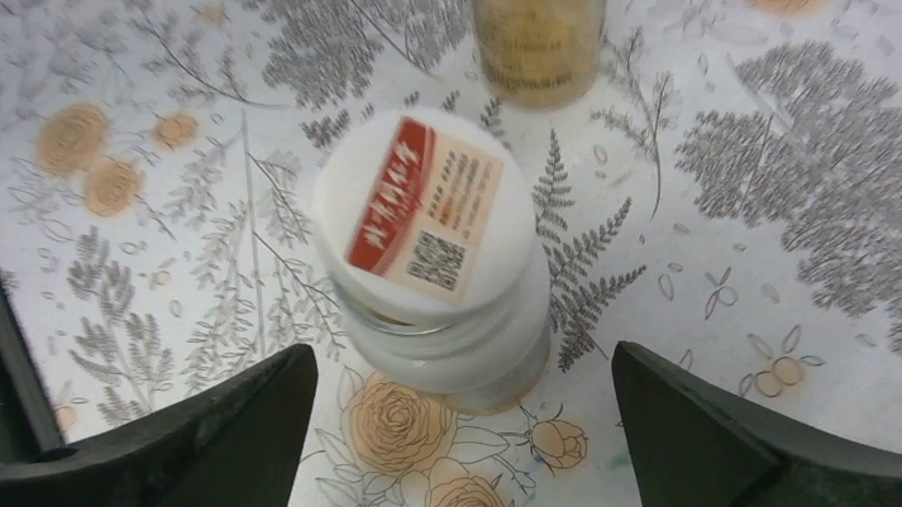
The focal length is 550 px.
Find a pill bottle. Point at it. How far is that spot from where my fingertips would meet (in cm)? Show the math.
Where the fingertips would meet: at (462, 356), depth ~ 14.9 cm
Pill bottle: at (428, 248), depth ~ 9.1 cm
Forward = object depth - fingertip depth = 9.1 - 14.9 = -5.8 cm
Right of the fingertips ~ -0.5 cm
Down from the fingertips ~ -2.5 cm
Straight-line distance = sqrt(forward**2 + right**2 + down**2) = sqrt((-5.8)**2 + (-0.5)**2 + (-2.5)**2) = 6.3 cm
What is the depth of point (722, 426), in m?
0.087
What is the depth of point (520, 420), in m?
0.191
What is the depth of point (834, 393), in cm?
17.9
